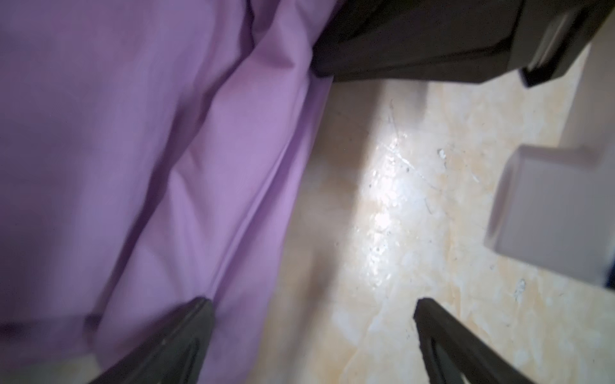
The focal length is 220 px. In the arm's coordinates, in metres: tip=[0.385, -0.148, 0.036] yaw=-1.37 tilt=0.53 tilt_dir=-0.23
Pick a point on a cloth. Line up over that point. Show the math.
Cloth: at (163, 100)
Spot straight below the gripper: (299, 286)
Offset right in the picture ≈ -0.063 m
Offset up in the picture ≈ 0.086 m
Picture right, in the arm's axes = (cos(yaw), sin(yaw)) = (cos(-1.37), sin(-1.37)) = (0.199, -0.980)
Picture up, in the arm's axes = (-sin(yaw), cos(yaw)) = (0.980, 0.199)
Move = offset right · picture right + offset up · picture up = -0.063 · (0.199, -0.980) + 0.086 · (0.980, 0.199) = (0.072, 0.079) m
New position = tip + move = (0.385, -0.148) + (0.072, 0.079) = (0.457, -0.069) m
Length of the move = √(0.072² + 0.079²) = 0.107 m
Lined up before the move (within 0.02 m)? 0.107 ≥ 0.02, so no
